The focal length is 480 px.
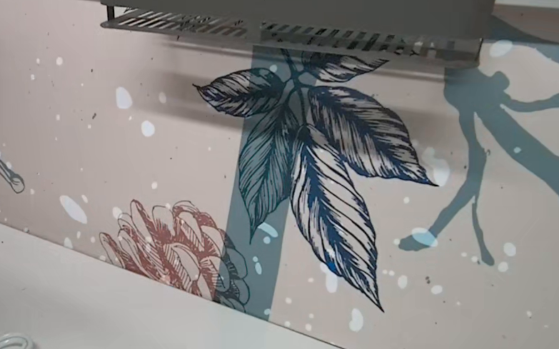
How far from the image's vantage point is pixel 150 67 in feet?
2.330

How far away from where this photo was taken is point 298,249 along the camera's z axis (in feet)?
2.241

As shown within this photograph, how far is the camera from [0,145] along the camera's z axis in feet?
2.625

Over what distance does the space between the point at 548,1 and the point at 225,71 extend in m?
0.357

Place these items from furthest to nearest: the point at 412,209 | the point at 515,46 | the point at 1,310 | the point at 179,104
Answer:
the point at 179,104 → the point at 412,209 → the point at 515,46 → the point at 1,310

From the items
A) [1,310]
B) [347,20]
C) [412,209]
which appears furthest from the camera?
[412,209]

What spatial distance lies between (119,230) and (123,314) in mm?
200

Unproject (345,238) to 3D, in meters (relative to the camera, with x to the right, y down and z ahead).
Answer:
(0.078, 0.081, 0.666)

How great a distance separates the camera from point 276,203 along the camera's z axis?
686 millimetres

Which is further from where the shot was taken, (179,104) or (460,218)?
(179,104)

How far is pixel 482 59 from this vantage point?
60.4 centimetres

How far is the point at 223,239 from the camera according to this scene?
710 millimetres

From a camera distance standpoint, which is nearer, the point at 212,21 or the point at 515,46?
the point at 212,21

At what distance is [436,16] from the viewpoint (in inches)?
17.78

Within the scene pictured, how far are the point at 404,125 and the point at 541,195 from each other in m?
0.158

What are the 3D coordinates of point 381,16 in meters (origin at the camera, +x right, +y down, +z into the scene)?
(0.082, -0.128, 0.463)

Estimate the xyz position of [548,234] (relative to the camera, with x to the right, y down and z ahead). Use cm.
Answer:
(28.4, 6.5, 60.8)

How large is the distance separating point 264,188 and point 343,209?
0.109 metres

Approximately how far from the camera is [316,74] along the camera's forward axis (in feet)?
2.143

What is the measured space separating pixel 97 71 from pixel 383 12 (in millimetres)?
465

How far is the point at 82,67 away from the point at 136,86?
104 mm

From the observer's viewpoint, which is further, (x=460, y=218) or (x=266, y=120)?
(x=266, y=120)

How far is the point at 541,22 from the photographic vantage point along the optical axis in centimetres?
58.6
